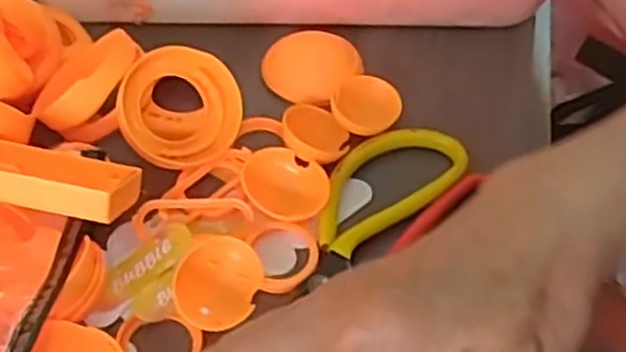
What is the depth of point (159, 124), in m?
0.369
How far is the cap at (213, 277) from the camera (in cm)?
32.7
